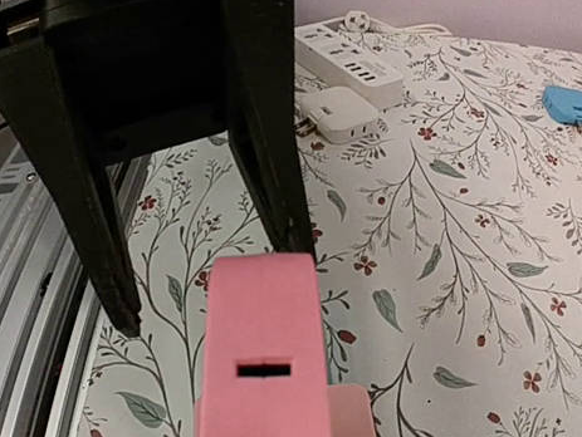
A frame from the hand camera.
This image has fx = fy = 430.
* **farther target (the surface at 260,75, the surface at 567,96):** the surface at 567,96
* **deeper of the surface at 494,132 and the surface at 187,327:** the surface at 494,132
* **depth to the surface at 6,280:** 27.1cm
* **the surface at 259,269 depth value:** 6.5cm
* **camera depth of the surface at 77,48:** 10.2cm
